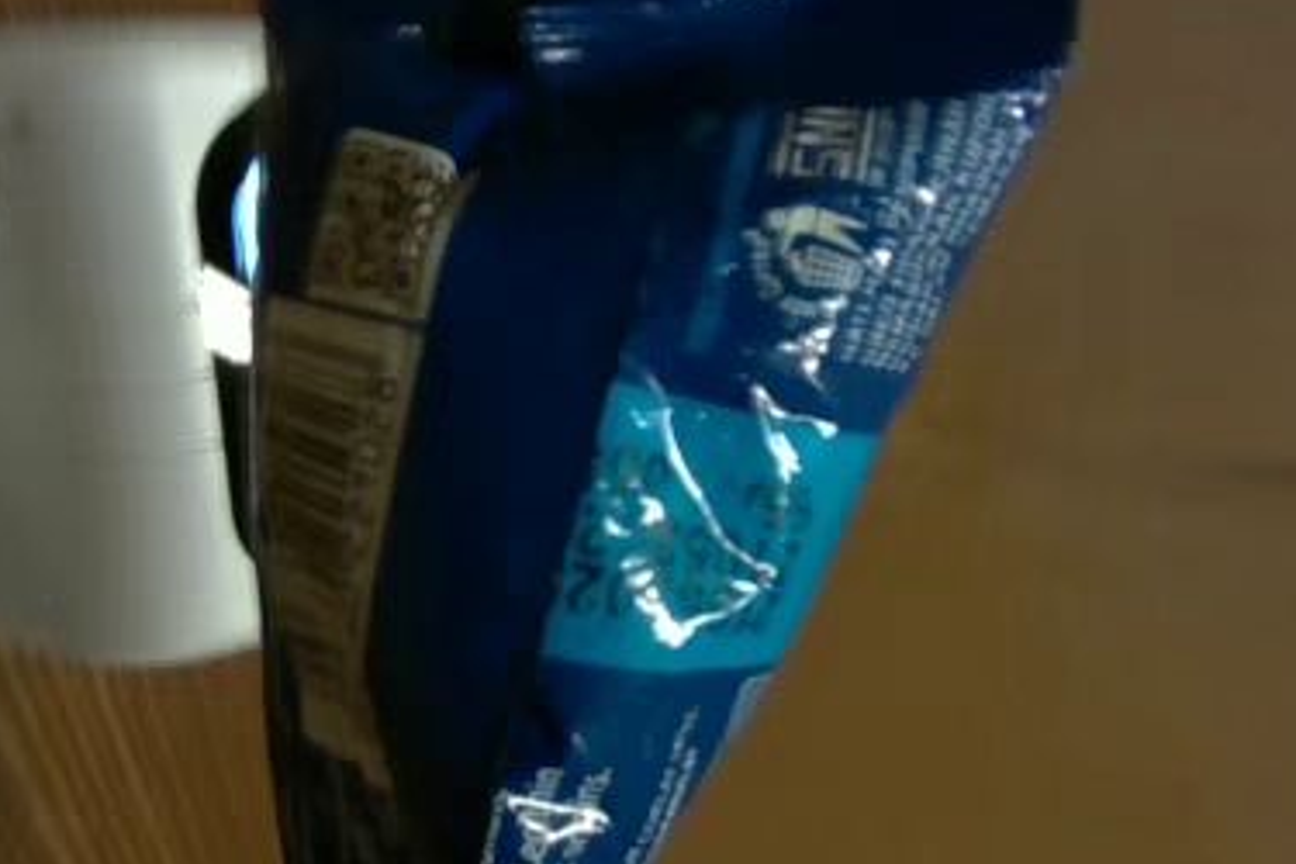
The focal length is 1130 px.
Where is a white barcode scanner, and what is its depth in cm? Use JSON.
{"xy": [5, 143], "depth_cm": 15.7}
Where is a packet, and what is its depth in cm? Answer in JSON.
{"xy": [634, 184], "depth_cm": 6.9}
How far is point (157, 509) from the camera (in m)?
0.167
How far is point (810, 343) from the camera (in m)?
0.072
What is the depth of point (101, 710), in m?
0.227
